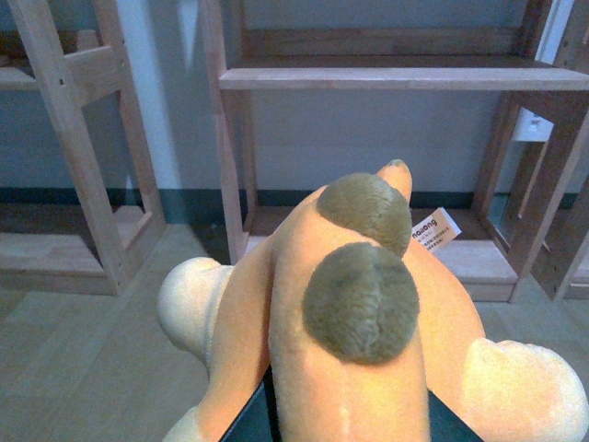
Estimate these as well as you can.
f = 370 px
<question>Give the depth of point (109, 54) relative to the camera. (in cm) Digits only.</question>
<answer>75.0</answer>
<question>Less than 3.5 cm from the camera: is that where the plush animal at (354, 304) is? Reply YES or NO.</question>
<answer>NO</answer>
<question>camera to point (572, 127) distance pls
(in cm) Digits only.</question>
<answer>62.4</answer>
<question>Nearer to camera: point (555, 318), or point (341, 318)?</question>
<answer>point (341, 318)</answer>
